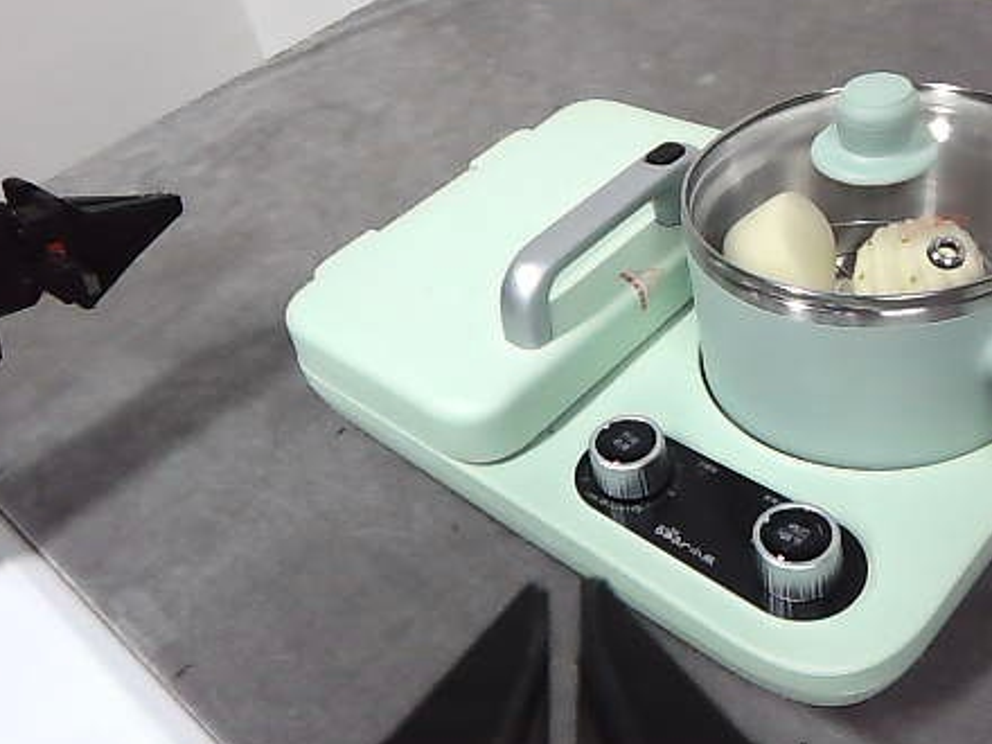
Query: dist the green knob at 880,118 to the steamer at 880,364 in millimetres? No need to be exact. Say it as you would aloud.
Result: Ninety-four millimetres.
Query: How much distance separates the camera from the steamer at 880,364 in millimetres? No need to be exact. Say it as you would aloud.
Result: Three hundred eighty-three millimetres.
Query: For the green knob at 880,118, is its width over 20 millimetres? Yes or no?
Result: Yes.
